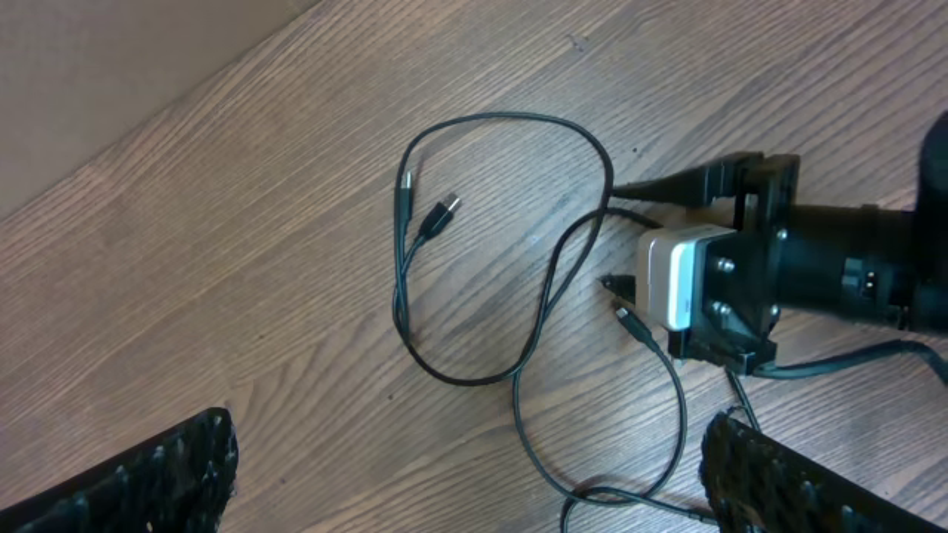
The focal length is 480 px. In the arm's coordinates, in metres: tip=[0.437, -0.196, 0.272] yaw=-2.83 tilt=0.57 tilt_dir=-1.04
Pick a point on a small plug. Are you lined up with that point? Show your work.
Small plug: pixel (439, 216)
Spot straight below the gripper: (523, 346)
Gap right in the picture: about -0.065 m
Gap up in the picture: about 0.100 m
Picture right, in the arm's axes = (cos(yaw), sin(yaw)) = (cos(-2.83), sin(-2.83)) = (-0.952, -0.307)
Picture up, in the arm's axes = (-sin(yaw), cos(yaw)) = (0.307, -0.952)
Move = gap right * picture right + gap up * picture up = -0.065 * (-0.952, -0.307) + 0.100 * (0.307, -0.952) = (0.093, -0.075) m
Goal = tip + move = (0.437, -0.196) + (0.093, -0.075) = (0.530, -0.271) m
Distance to move = sqrt(0.093^2 + (-0.075)^2) = 0.119 m
Lined up (within 0.02 m)? 0.119 >= 0.02, so no
